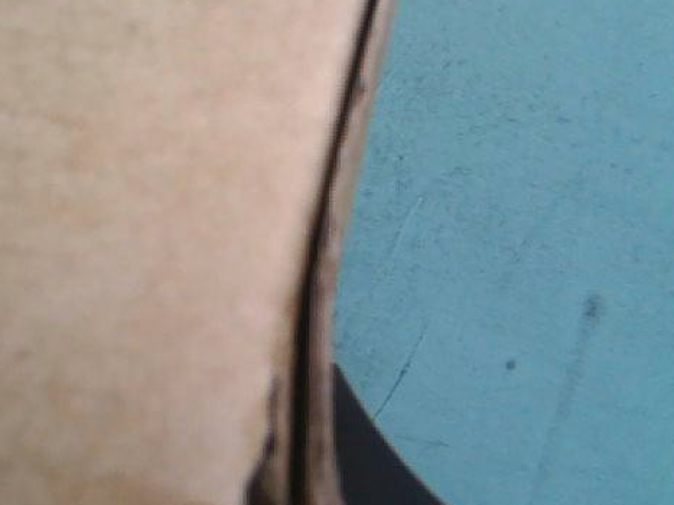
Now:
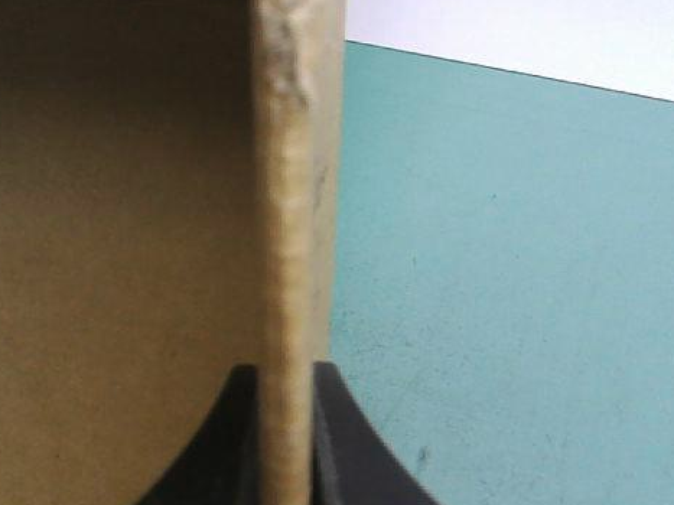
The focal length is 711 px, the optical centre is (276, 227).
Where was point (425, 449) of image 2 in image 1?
[595, 299]
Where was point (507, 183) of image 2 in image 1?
out of view
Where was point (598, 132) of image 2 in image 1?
out of view
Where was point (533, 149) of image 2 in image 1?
out of view
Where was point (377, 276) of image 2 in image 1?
[505, 4]
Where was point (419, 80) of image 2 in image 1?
out of view
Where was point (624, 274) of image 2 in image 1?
out of view
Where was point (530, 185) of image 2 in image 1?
out of view
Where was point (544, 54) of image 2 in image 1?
out of view
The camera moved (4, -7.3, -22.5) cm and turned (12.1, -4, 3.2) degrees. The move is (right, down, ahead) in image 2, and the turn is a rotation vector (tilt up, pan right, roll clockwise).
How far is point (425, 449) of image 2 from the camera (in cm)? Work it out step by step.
Match in image 1: (595, 299)
Lens distortion: small
Without the rotation = (595, 299) rotated by (-12.1, 4, -3.2) degrees = (681, 441)
Parallax in x = 681 - 425 = 256 px
Pixels from centre = 681 - 276 = 405 px
Depth = (focal length × move right - pixels from centre × move ahead) / parallax = (711 × 4 - 405 × (-22.5)) / 256 = (2844 - (-9112.5)) / 256 = 11956.5 / 256 = 46.7 cm
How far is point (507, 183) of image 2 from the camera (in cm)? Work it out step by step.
Match in image 1: out of view, so can't triangulate
Estimated depth ≈ 57.4 cm
